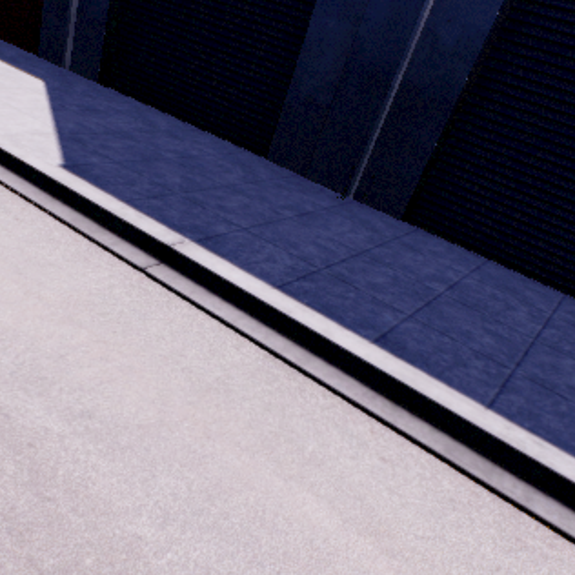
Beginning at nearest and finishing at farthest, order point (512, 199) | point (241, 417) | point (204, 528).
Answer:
point (204, 528)
point (241, 417)
point (512, 199)

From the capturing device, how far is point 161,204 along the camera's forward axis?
7994 millimetres

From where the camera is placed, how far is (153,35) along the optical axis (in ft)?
44.0

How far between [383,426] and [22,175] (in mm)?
5870

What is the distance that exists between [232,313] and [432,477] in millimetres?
2575

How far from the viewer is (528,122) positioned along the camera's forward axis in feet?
34.0

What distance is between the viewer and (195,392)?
16.2ft

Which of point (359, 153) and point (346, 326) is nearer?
point (346, 326)

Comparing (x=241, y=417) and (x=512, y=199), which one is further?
(x=512, y=199)

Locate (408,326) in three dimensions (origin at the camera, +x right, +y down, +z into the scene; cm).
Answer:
(132, 50, 702)

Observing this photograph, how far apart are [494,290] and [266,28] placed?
677 cm

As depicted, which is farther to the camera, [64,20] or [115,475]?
[64,20]

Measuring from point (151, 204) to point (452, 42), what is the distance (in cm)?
564

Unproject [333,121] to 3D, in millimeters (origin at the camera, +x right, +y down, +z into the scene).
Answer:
(702, -2896, 11258)

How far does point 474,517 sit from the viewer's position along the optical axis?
476cm

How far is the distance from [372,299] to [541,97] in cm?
498

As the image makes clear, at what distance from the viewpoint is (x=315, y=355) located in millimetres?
6095

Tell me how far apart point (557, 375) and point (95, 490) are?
5.55 metres

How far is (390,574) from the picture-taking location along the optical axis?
390 cm

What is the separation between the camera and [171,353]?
17.5 ft

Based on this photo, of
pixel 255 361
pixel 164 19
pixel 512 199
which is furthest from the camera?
pixel 164 19

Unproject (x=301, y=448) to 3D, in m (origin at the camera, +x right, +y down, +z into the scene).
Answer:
(0.09, 1.35, 4.76)

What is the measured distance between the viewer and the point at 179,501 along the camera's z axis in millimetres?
3773
